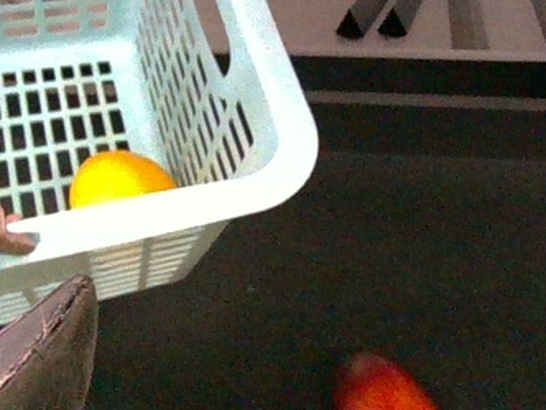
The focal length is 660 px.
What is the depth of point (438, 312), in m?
0.587
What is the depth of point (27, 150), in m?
0.456
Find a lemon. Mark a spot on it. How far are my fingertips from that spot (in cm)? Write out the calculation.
Where the fingertips would meet: pixel (362, 301), depth ≈ 10.0 cm
Lemon: pixel (111, 175), depth ≈ 39.3 cm
Ahead = object depth - fingertip depth = 39.3 - 10.0 = 29.3 cm
Right of the fingertips ≈ -12.8 cm
Down from the fingertips ≈ -1.0 cm
Total distance = √(ahead² + right² + down²) = √(29.3² + (-12.8)² + (-1.0)²) = 32.0 cm
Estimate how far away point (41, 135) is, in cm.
47.1
